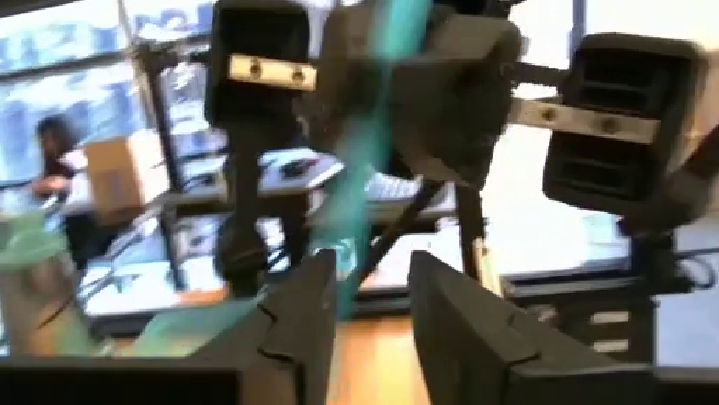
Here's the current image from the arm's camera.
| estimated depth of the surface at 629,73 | 17.4 centimeters |
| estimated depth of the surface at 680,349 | 184.8 centimeters |
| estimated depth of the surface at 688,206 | 60.8 centimeters |
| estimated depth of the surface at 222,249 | 66.4 centimeters |
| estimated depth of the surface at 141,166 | 210.8 centimeters |
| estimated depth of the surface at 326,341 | 8.2 centimeters |
